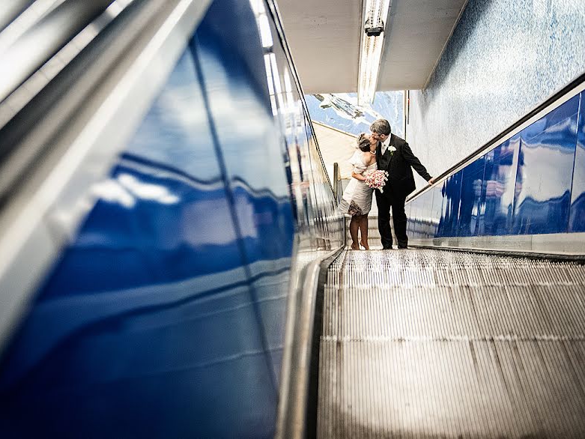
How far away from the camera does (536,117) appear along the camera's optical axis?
142 inches

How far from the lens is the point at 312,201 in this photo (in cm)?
360

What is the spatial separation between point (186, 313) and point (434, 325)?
155 centimetres

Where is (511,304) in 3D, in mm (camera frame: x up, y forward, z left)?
(-398, 2313, -1024)

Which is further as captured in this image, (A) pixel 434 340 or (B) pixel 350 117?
(B) pixel 350 117

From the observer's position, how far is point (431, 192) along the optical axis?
7764mm

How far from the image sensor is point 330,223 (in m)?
5.44

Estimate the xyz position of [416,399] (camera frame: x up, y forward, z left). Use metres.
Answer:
(-0.67, 1.82, -0.46)

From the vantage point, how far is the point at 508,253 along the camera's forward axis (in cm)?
401

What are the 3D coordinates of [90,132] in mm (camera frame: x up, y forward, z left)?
(123, 687, 284)

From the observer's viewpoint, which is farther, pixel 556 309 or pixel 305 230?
pixel 305 230

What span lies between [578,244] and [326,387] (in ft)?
6.43

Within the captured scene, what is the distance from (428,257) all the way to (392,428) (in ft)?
8.08

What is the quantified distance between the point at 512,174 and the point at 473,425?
2.88 metres

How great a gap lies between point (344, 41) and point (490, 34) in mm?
2905

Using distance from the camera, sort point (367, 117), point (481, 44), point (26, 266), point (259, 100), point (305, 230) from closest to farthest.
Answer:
1. point (26, 266)
2. point (259, 100)
3. point (305, 230)
4. point (481, 44)
5. point (367, 117)

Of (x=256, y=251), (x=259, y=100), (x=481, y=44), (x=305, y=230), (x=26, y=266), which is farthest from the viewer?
(x=481, y=44)

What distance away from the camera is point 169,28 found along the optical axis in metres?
1.04

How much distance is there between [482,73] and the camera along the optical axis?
624 centimetres

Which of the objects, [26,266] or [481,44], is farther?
[481,44]

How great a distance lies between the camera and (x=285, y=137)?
242cm

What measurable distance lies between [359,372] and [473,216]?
3802 mm

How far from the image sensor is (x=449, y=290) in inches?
99.3
